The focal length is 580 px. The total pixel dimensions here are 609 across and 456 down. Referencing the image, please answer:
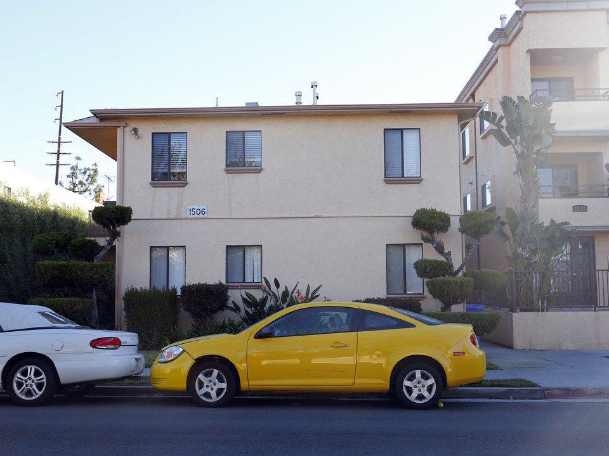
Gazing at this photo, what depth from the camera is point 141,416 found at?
7.44 m

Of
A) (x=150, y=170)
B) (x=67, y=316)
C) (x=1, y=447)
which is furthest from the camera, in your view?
(x=150, y=170)

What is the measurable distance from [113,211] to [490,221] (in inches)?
361

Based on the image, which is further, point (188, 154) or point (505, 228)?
point (505, 228)

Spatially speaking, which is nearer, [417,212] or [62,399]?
[62,399]

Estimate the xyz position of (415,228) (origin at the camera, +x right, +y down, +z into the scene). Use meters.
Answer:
(2.87, 0.01, 15.07)

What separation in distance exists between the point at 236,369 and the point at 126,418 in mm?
1531

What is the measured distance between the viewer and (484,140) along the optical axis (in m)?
22.4

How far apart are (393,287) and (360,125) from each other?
4470mm

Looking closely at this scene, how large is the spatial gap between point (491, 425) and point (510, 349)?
7895 mm

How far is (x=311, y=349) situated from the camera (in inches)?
307

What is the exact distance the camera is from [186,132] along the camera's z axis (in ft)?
51.9

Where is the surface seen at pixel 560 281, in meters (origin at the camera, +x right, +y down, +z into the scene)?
(7.19, 1.51, 16.51)

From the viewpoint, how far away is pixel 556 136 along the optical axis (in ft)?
60.4

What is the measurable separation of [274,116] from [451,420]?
1048cm

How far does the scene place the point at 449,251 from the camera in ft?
49.2

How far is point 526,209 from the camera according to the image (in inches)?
623

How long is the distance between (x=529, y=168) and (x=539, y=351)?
498 cm

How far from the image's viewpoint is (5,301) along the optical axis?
683 inches

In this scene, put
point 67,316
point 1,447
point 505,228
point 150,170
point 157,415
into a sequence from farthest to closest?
point 505,228 → point 150,170 → point 67,316 → point 157,415 → point 1,447

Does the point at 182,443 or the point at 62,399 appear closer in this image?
the point at 182,443

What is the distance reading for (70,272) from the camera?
13.5m

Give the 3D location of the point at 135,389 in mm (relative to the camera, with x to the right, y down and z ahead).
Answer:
(-2665, 2553, 9095)
